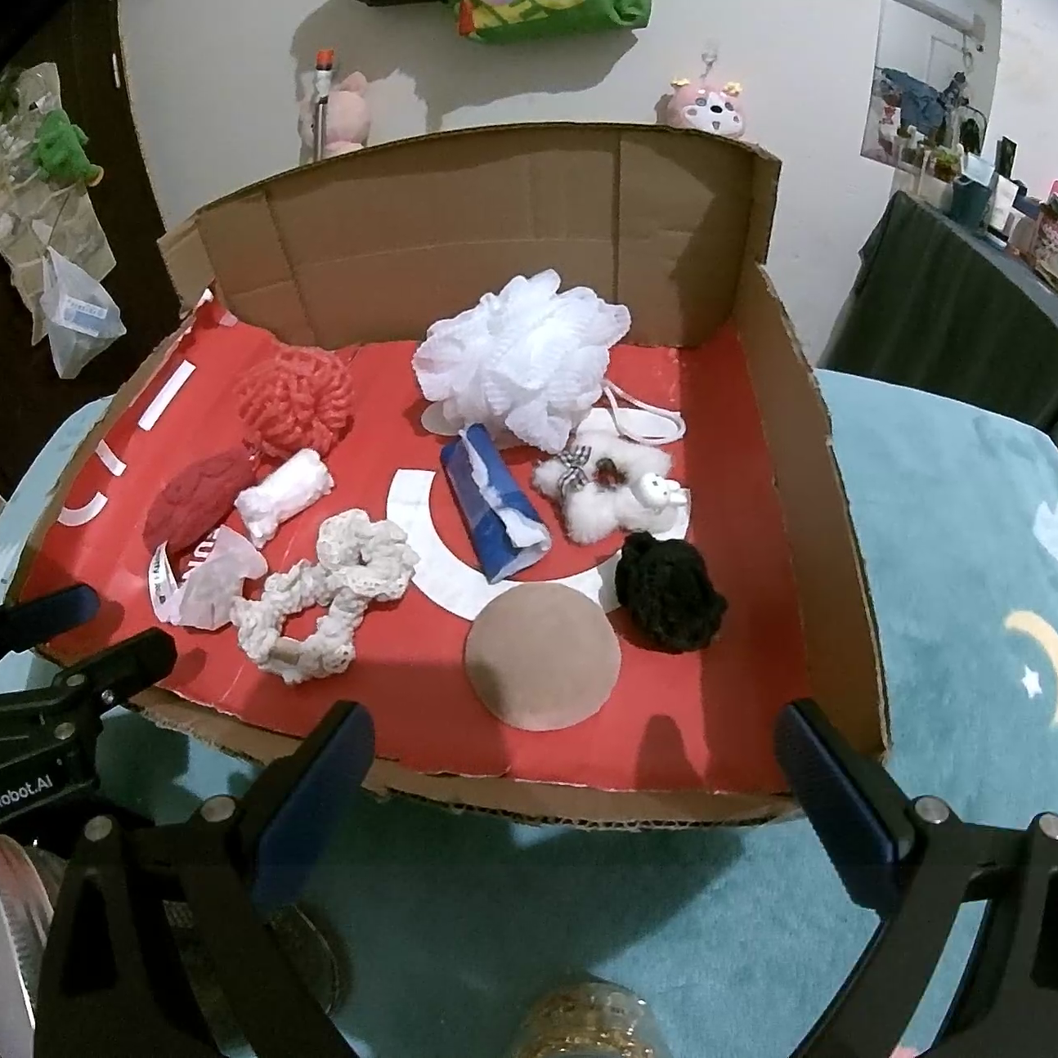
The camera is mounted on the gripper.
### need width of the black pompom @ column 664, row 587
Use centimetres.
That'd be about 2.9 centimetres.

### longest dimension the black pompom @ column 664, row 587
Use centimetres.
Probably 4.5 centimetres.

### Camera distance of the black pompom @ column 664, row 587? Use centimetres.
The black pompom @ column 664, row 587 sits about 16.1 centimetres away.

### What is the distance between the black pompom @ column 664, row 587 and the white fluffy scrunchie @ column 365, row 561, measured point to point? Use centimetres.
They're about 10.6 centimetres apart.

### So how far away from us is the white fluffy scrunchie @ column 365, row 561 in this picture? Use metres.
The depth is 0.172 metres.

